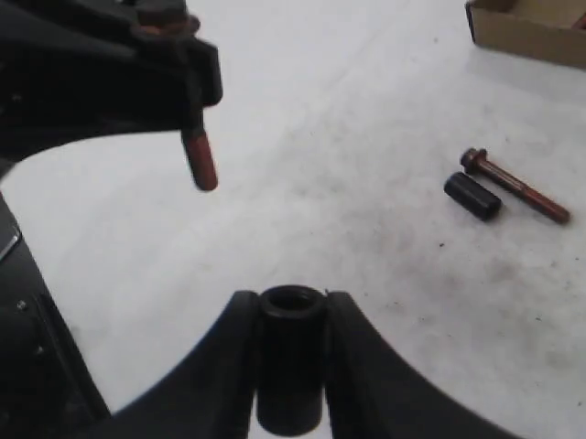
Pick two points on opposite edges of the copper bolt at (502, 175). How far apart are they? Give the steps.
True size: about 7.6 cm
Opposite edges: (464, 154), (569, 212)
Size in the image = sqrt((569 - 464)^2 + (212 - 154)^2) = 120 px
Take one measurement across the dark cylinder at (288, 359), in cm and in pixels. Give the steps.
True size: about 1.5 cm
Opposite edges: (260, 359), (323, 361)
Size in the image = sqrt((323 - 260)^2 + (361 - 359)^2) = 63 px
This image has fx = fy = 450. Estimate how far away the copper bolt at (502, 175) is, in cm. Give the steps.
Distance from the camera = focal length * true size / size in the image = 450 * 7.6 / 120 = 28.5 cm
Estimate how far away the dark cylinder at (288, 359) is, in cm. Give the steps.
Distance from the camera = focal length * true size / size in the image = 450 * 1.5 / 63 = 10.7 cm
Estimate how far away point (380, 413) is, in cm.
6.7
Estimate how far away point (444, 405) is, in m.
0.070
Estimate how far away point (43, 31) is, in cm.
13.9
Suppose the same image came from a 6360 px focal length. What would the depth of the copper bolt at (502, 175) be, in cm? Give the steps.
Distance from the camera = focal length * true size / size in the image = 6360 * 7.6 / 120 = 402.8 cm
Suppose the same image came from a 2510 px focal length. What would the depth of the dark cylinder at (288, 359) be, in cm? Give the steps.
Distance from the camera = focal length * true size / size in the image = 2510 * 1.5 / 63 = 59.8 cm
